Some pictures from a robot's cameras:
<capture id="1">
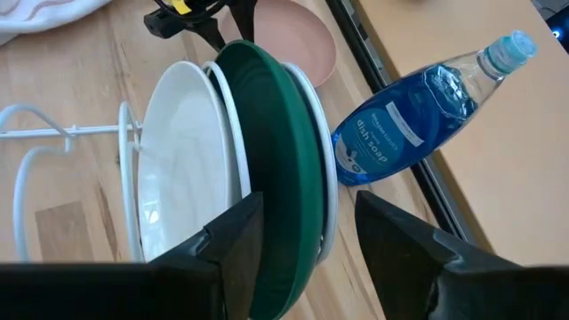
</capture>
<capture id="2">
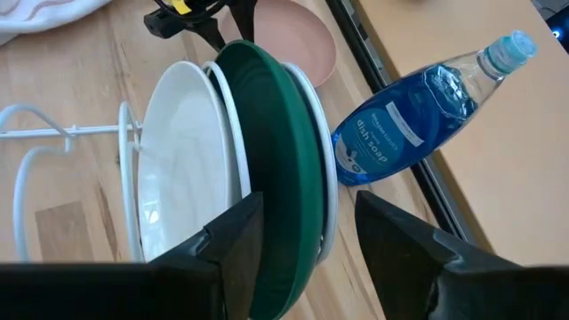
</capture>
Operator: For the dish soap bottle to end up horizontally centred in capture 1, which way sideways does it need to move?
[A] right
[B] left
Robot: B
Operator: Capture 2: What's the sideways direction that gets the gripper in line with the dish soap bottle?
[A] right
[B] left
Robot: A
